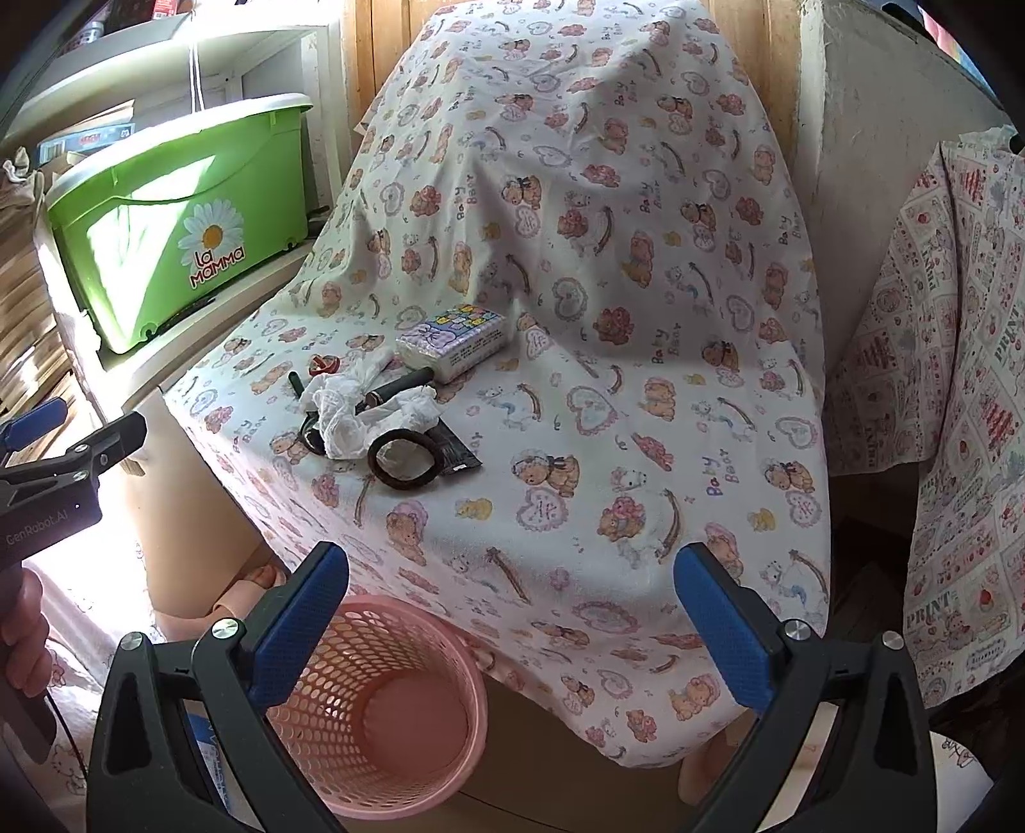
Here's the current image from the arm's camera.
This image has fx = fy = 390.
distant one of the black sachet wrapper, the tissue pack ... tissue pack
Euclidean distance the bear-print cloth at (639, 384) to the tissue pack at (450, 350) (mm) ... 138
